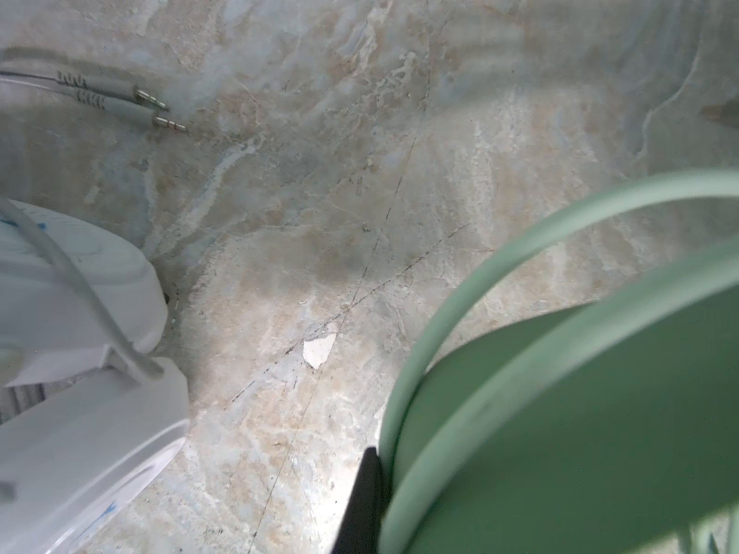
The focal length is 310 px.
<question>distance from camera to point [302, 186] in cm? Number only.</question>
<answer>17.3</answer>
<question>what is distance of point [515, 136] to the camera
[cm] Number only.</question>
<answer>16.8</answer>
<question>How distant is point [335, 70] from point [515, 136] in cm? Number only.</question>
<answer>10.4</answer>
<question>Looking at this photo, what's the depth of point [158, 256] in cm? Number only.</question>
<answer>17.6</answer>
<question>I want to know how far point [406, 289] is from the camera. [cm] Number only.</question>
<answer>17.0</answer>
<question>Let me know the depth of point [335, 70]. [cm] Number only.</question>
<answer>17.2</answer>
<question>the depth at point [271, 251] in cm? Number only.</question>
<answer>17.3</answer>
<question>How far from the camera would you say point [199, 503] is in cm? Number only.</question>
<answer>17.6</answer>
